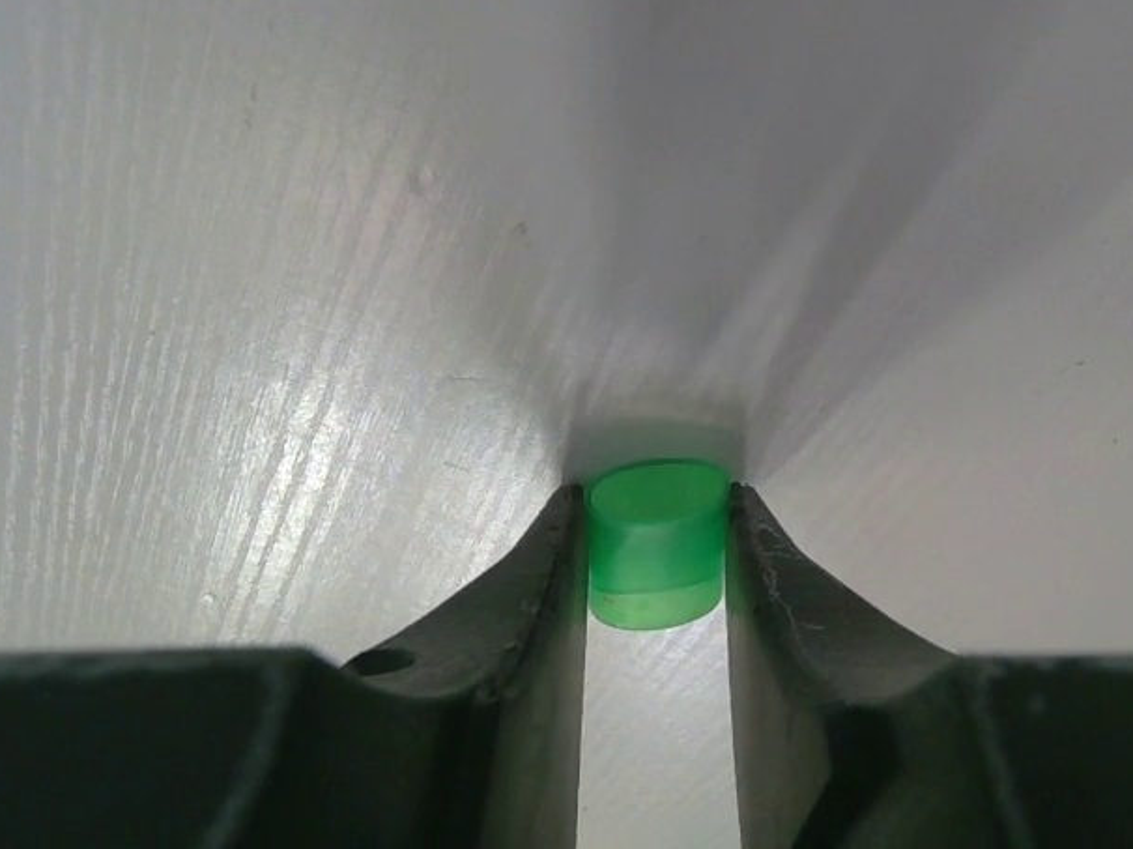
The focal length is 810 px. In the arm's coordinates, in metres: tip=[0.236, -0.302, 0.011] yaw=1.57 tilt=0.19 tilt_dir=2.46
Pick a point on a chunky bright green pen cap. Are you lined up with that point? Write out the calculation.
Chunky bright green pen cap: at (655, 502)
Where the gripper would land: (659, 498)
Gap right in the picture ~ -0.001 m
Gap up in the picture ~ 0.009 m
Picture right, in the arm's axes = (cos(yaw), sin(yaw)) = (cos(1.57), sin(1.57)) = (0.001, 1.000)
Picture up, in the arm's axes = (-sin(yaw), cos(yaw)) = (-1.000, 0.001)
Move = gap right * picture right + gap up * picture up = -0.001 * (0.001, 1.000) + 0.009 * (-1.000, 0.001) = (-0.009, -0.001) m
New position = tip + move = (0.236, -0.302) + (-0.009, -0.001) = (0.227, -0.303) m
Distance to move = sqrt((-0.009)**2 + (-0.001)**2) = 0.009 m
Lined up (within 0.02 m)? 0.009 < 0.02, so yes
